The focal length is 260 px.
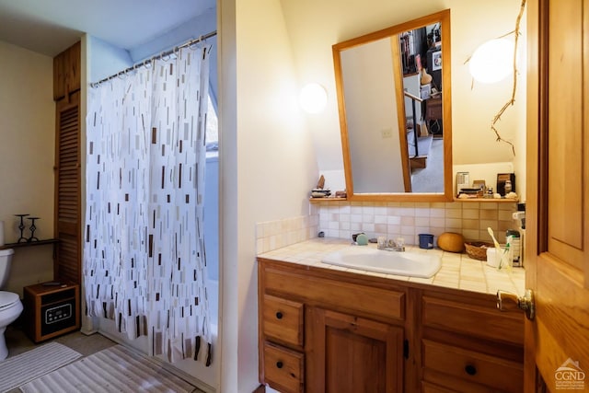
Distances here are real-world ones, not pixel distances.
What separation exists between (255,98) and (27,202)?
8.24 ft

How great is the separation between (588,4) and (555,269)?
442mm

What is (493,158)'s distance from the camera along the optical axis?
4.84 feet

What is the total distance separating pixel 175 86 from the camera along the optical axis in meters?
1.59

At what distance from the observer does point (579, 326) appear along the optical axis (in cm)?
41

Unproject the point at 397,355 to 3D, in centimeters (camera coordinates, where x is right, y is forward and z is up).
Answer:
(42, 107, -65)

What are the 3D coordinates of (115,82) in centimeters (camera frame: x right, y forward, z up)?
(-134, 196, 85)

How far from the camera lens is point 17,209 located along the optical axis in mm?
2365

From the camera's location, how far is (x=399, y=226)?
1.73 metres

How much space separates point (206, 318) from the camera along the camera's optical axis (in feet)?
4.94

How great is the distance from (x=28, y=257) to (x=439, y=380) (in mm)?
3326

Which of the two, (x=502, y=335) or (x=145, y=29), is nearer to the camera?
(x=502, y=335)

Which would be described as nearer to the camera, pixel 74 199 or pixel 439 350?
pixel 439 350

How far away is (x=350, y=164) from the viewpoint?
1.77 metres

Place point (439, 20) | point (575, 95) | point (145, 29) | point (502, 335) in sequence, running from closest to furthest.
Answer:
point (575, 95), point (502, 335), point (439, 20), point (145, 29)

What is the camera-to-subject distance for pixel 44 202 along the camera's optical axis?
2516 millimetres

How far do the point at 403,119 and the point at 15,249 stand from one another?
3353mm

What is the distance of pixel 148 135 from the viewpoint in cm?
172

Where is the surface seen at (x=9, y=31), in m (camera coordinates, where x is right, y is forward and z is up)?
(-2.31, 2.13, 1.34)

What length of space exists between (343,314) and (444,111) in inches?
45.6

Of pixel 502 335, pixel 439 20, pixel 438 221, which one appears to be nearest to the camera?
pixel 502 335

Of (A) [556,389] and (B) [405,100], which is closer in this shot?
(A) [556,389]

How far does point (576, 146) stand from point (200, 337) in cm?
174
